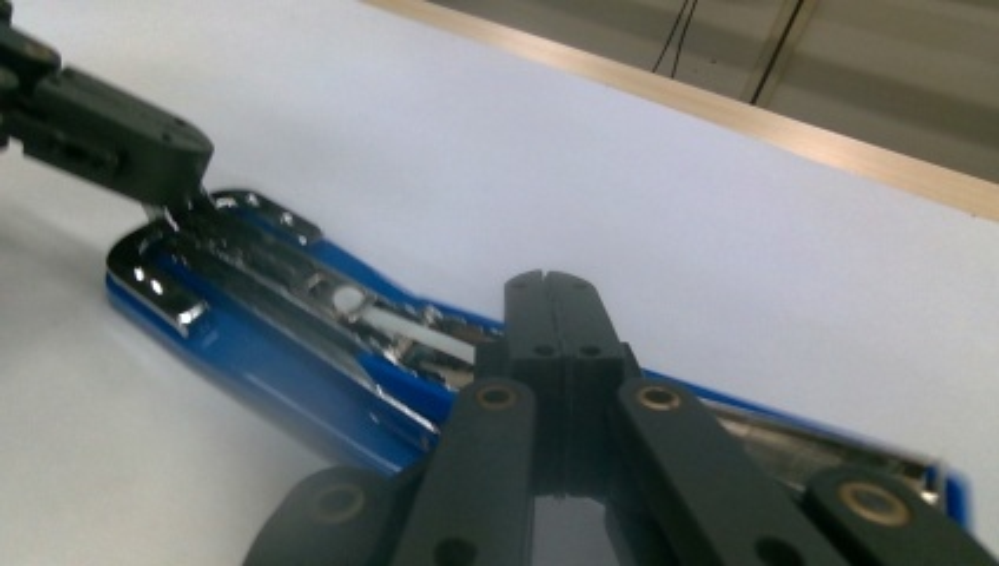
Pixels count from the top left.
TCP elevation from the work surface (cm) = 4.7
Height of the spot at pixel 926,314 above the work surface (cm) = 0.0
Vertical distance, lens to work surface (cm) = 12.9
